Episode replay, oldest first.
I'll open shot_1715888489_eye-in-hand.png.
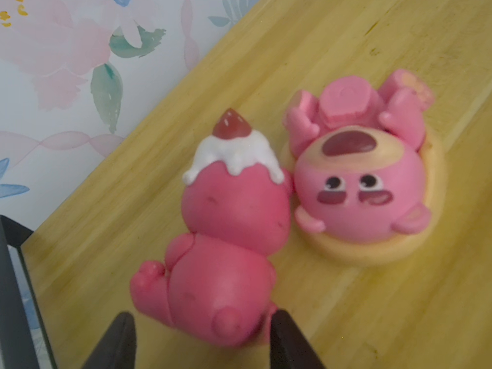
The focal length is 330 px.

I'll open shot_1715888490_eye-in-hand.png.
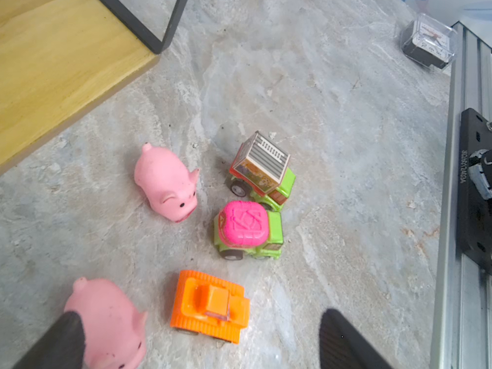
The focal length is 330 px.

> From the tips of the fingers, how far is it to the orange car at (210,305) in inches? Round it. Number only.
3
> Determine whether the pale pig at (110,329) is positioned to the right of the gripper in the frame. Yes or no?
No.
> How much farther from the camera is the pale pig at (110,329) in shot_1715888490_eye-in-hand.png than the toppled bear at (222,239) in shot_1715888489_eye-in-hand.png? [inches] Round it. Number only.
2
